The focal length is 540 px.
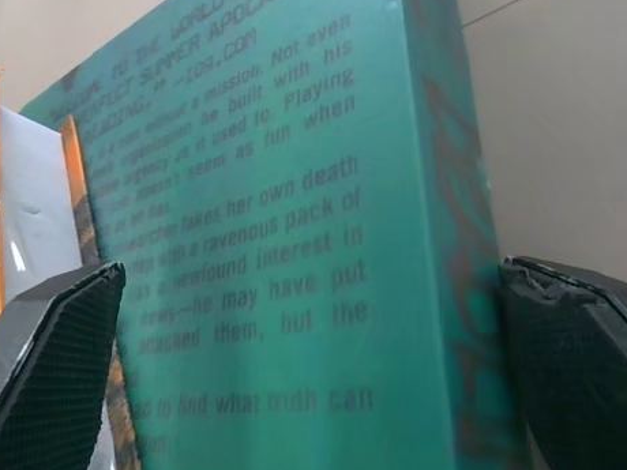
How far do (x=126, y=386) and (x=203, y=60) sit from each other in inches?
3.25

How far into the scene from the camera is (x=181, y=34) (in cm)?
13.5

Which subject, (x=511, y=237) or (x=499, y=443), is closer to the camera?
(x=499, y=443)

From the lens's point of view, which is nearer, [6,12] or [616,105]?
[616,105]

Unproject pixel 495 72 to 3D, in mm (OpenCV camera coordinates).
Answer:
(39, -35, 119)

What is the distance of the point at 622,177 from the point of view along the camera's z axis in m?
0.099

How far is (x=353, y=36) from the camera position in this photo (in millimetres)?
104

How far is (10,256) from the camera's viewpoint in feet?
0.399

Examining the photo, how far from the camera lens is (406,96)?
0.314 feet

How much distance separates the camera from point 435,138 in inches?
3.90

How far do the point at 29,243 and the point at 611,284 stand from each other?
124 mm

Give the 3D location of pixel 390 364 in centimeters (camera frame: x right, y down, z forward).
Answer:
(1.2, 2.0, 8.5)

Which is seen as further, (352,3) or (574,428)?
(352,3)

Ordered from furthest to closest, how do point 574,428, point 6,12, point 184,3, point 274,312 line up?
point 6,12 > point 184,3 > point 274,312 > point 574,428

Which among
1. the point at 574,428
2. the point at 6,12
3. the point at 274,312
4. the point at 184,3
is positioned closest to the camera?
the point at 574,428

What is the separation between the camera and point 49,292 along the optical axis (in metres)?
0.076

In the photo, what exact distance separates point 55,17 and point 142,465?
10.12 inches

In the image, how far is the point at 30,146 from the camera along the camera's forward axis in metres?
0.146

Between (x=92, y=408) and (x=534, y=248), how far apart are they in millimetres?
83

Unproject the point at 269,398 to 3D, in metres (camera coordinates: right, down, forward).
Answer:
(-0.008, 0.030, 0.099)

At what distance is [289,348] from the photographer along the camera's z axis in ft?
0.320

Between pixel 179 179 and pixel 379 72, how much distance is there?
55 mm
